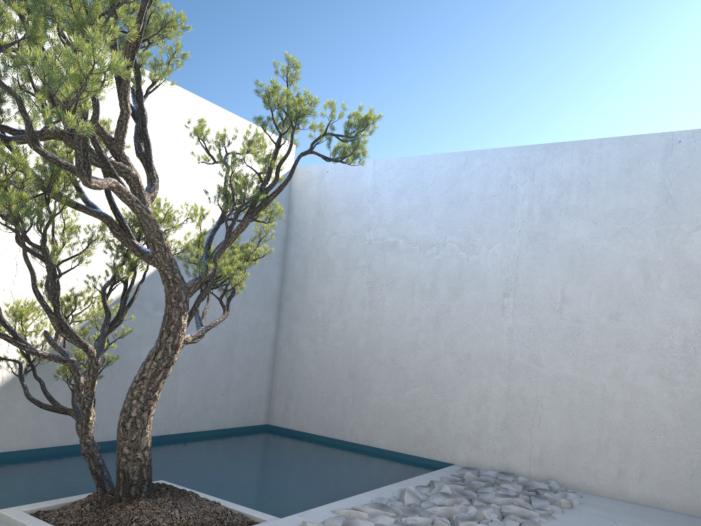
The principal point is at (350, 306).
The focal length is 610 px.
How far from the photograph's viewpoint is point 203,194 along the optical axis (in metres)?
5.49

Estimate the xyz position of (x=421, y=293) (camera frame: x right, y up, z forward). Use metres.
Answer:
(0.65, 0.12, 5.53)

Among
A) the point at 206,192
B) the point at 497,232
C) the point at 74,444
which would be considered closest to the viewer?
the point at 206,192

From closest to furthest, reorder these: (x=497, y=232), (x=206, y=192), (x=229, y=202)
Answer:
(x=206, y=192), (x=229, y=202), (x=497, y=232)

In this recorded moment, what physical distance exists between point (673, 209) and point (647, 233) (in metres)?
0.23

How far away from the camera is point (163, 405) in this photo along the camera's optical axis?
5250mm

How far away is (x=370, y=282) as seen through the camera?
230 inches

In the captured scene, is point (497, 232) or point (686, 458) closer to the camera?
point (686, 458)

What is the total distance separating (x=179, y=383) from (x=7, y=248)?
1.85m

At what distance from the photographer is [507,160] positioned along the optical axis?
17.0 ft

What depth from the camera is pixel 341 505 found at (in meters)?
3.64

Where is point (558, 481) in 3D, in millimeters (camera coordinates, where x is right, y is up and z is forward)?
(1625, -1363, 4721)

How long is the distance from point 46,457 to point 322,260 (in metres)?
3.07

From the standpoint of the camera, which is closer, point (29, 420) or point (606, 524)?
point (606, 524)

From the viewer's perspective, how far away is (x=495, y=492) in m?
4.25

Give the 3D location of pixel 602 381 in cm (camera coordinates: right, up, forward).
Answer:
(192, -56, 461)

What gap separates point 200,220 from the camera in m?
3.83

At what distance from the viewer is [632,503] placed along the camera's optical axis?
4388 millimetres

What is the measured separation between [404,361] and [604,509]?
2091 millimetres

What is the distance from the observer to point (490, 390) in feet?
16.7

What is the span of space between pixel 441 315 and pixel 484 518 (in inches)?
84.4

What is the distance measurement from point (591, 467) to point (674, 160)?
2373 mm

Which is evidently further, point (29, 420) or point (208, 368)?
point (208, 368)
